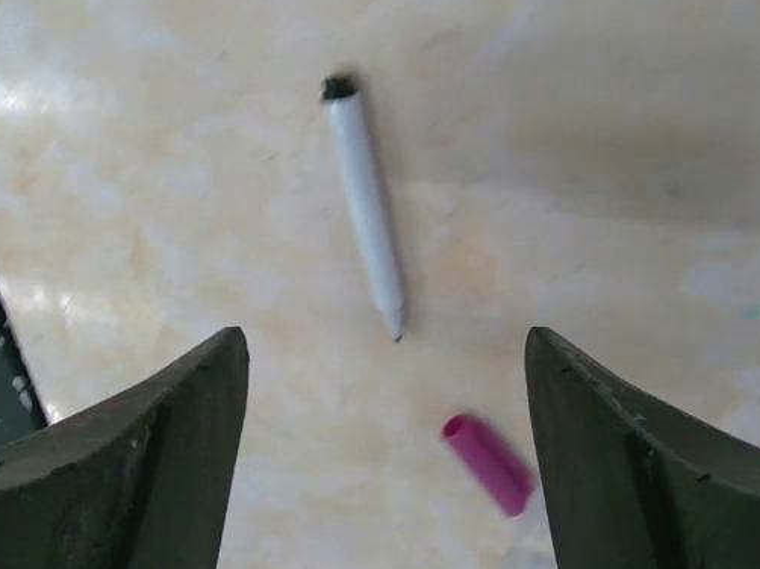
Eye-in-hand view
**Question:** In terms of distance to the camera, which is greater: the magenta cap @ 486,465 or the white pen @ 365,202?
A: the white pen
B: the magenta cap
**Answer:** B

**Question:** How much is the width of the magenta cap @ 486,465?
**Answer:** 1.7 cm

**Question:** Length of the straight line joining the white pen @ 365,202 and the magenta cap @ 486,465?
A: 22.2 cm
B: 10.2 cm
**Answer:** B

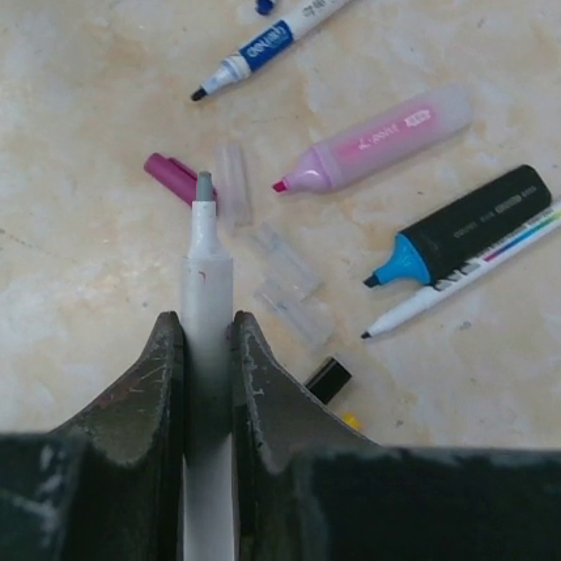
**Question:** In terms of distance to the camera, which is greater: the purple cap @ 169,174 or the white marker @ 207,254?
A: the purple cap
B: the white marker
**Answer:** A

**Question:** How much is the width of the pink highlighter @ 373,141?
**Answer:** 2.4 cm

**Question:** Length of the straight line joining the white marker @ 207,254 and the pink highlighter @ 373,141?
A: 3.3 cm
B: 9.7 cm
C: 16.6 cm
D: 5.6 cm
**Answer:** C

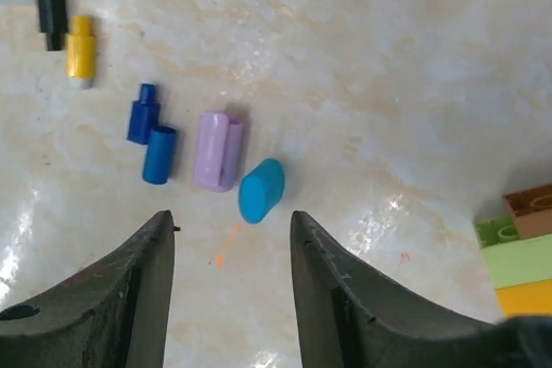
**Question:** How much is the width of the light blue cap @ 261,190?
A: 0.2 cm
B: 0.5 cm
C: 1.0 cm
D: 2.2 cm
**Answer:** D

